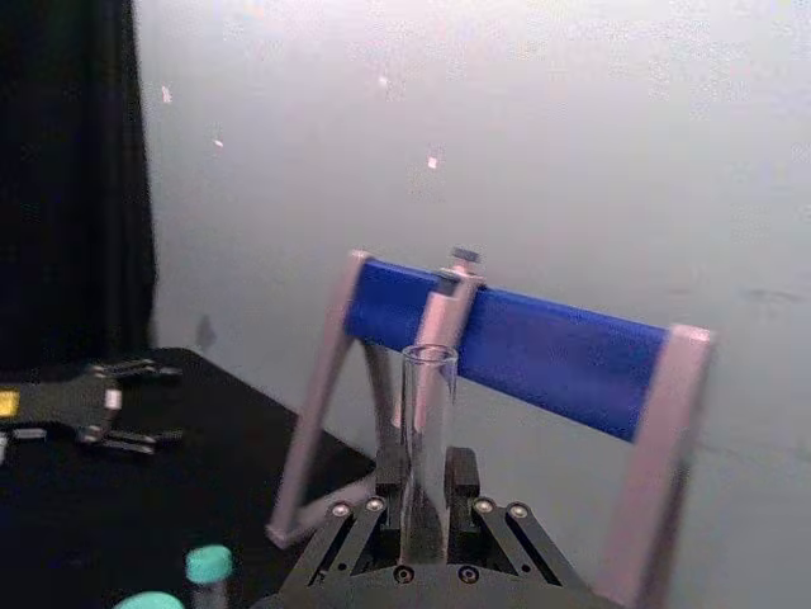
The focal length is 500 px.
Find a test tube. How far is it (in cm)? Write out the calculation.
Position in the image: (209, 567)
Edges: (186, 577), (228, 577)
Size in pixels = 228 - 186 = 42 px
True size ≈ 2.2 cm
Depth = focal length * true size / size in pixels = 500 * 2.2 / 42 = 26.2 cm
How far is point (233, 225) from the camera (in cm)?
78.4
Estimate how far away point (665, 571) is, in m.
0.355
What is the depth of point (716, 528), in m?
0.375
